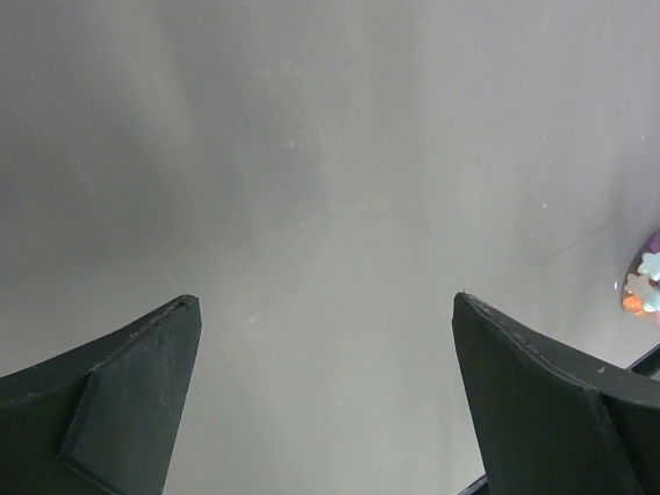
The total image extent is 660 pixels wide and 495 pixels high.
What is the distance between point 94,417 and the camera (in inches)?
3.24

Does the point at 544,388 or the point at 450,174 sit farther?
the point at 450,174

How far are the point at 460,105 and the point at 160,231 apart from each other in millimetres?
153

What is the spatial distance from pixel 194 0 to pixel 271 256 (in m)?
0.102

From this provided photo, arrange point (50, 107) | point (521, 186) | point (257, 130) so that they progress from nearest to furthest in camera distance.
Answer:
1. point (50, 107)
2. point (257, 130)
3. point (521, 186)

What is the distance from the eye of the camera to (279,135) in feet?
0.598

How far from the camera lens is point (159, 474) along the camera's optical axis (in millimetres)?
114

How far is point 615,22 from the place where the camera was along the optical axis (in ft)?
0.854

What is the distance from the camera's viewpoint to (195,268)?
0.184 metres

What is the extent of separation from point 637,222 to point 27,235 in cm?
39.8

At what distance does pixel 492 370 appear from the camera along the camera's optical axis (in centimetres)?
11.4

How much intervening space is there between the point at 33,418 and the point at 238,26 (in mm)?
142

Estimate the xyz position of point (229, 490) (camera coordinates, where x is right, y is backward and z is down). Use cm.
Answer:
(-5.3, -23.6, 12.8)

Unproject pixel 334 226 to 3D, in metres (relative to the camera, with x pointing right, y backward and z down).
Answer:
(0.002, -0.211, -0.010)

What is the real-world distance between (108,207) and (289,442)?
0.520ft

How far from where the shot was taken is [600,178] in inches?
12.10

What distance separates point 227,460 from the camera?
0.746 ft

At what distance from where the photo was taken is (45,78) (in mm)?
138

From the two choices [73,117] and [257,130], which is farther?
[257,130]

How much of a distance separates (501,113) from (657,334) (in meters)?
0.356

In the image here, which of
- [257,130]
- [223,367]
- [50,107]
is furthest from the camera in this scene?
[223,367]

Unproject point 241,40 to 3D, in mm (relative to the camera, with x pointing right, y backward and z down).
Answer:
(-32, -163, -75)

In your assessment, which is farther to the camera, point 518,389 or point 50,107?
point 50,107
